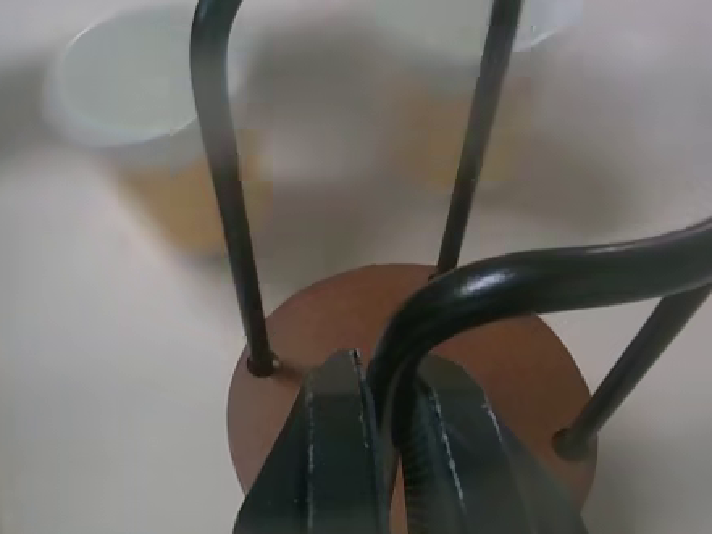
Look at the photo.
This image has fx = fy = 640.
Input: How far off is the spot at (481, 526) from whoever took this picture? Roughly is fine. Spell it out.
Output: sixty-two millimetres
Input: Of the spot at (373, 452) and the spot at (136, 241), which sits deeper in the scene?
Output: the spot at (136, 241)
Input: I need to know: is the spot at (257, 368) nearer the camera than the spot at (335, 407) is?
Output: no
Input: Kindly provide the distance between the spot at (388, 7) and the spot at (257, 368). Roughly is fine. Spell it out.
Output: one hundred fifty-seven millimetres
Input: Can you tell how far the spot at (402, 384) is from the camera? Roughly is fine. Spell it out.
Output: seventy-nine millimetres
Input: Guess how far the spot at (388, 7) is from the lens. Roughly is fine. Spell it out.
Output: two hundred forty-six millimetres
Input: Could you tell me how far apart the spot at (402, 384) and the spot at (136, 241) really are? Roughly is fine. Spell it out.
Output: two hundred forty-four millimetres
